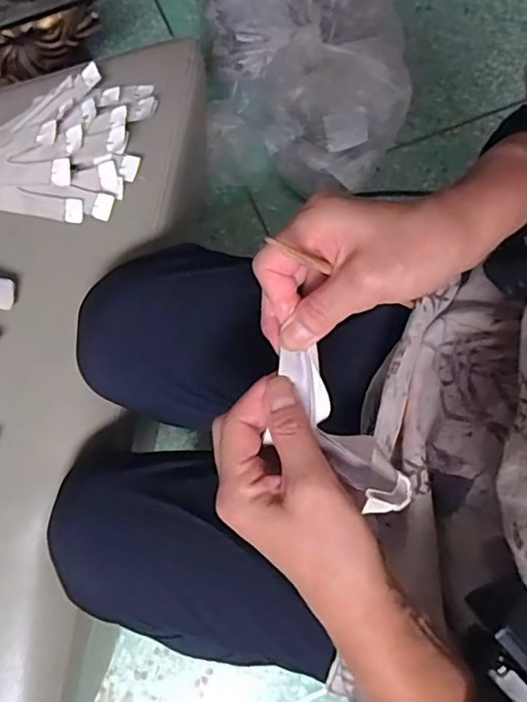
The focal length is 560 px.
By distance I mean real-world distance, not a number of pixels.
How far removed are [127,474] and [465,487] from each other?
24.2 centimetres

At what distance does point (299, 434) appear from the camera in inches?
11.10

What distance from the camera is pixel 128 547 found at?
1.381 ft

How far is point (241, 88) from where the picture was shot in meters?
0.926

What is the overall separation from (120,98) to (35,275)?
0.635 ft

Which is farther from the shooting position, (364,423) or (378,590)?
(364,423)

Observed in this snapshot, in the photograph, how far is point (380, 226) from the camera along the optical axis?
0.273 m

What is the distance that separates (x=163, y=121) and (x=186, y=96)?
0.045 m

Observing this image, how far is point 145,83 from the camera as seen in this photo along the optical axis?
21.66 inches

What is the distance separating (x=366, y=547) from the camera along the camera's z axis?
26.8cm

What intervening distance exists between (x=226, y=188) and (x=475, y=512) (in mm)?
699

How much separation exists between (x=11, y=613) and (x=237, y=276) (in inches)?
13.40

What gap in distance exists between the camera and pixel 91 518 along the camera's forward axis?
42.6 cm

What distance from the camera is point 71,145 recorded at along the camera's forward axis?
1.592 feet

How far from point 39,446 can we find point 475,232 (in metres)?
0.396

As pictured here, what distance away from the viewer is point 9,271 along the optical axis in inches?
19.74

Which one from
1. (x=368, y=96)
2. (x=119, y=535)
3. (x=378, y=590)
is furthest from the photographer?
(x=368, y=96)

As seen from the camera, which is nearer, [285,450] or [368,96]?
[285,450]

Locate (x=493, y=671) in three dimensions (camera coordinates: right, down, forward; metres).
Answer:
(0.109, 0.154, 0.290)

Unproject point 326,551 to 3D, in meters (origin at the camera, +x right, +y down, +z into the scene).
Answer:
(0.028, 0.092, 0.267)

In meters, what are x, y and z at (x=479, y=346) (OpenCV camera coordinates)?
(0.145, -0.004, 0.400)

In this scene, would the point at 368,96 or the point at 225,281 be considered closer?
the point at 225,281

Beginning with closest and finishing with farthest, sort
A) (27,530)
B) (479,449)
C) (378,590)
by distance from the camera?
(378,590)
(479,449)
(27,530)
